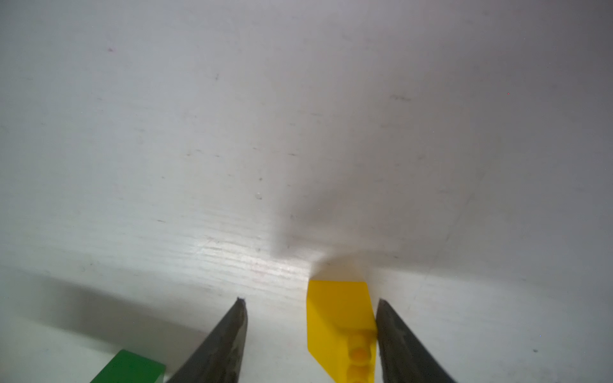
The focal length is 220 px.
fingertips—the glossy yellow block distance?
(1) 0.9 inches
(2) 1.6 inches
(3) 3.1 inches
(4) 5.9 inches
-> 1
